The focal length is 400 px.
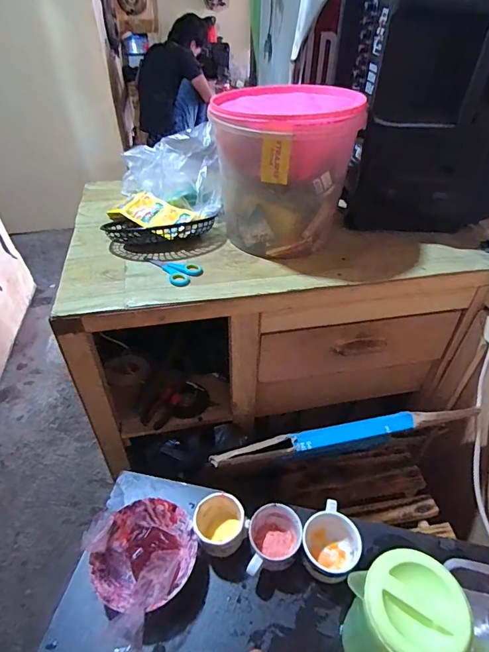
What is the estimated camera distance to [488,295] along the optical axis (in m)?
0.764

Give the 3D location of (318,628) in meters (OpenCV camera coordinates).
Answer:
(0.107, 0.439, 0.580)

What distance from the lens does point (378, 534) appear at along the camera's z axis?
666mm

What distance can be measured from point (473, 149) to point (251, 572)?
2.545 ft

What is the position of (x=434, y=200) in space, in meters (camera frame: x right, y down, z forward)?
(0.362, -0.240, 0.763)

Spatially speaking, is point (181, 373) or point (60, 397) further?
point (60, 397)

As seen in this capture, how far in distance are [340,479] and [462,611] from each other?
0.460 meters

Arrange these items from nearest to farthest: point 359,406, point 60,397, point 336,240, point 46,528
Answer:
point 336,240 → point 359,406 → point 46,528 → point 60,397

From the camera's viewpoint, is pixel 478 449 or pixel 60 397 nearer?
pixel 478 449

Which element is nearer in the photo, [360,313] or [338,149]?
[338,149]

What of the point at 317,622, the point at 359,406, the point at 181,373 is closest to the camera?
the point at 317,622

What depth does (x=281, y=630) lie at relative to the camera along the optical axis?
0.578 meters

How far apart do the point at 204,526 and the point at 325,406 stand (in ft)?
1.570

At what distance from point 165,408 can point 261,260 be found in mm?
389

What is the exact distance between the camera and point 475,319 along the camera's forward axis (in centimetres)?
79.5

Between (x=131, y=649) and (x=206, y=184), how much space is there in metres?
0.736

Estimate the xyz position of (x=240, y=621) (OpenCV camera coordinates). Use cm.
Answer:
(-0.5, 43.4, 58.7)

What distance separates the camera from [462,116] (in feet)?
2.136

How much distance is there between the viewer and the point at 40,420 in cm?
179.2

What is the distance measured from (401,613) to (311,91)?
0.832 meters

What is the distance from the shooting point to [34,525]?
4.732 ft

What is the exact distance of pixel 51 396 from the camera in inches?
73.64

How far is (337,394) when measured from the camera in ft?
3.261
